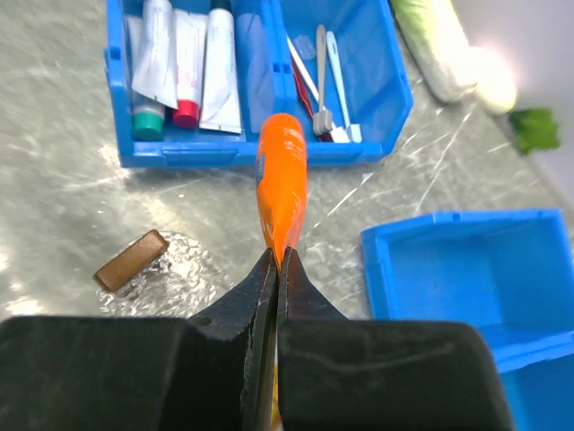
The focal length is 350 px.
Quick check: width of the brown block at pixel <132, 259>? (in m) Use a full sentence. To grasp the brown block at pixel <132, 259>, the gripper must open about 0.021 m.
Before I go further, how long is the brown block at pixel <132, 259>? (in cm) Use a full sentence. At full length, the brown block at pixel <132, 259> measures close to 5.8 cm.
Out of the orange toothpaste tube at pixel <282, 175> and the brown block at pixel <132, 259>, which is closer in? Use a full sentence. Comparing the orange toothpaste tube at pixel <282, 175> with the brown block at pixel <132, 259>, the nearer to the camera is the orange toothpaste tube.
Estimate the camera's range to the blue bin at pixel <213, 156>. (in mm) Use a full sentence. From the viewpoint of this photo, the blue bin at pixel <213, 156> is 366 mm away.
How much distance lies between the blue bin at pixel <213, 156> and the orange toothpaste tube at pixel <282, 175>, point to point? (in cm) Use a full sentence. The distance of the blue bin at pixel <213, 156> from the orange toothpaste tube at pixel <282, 175> is about 22.1 cm.
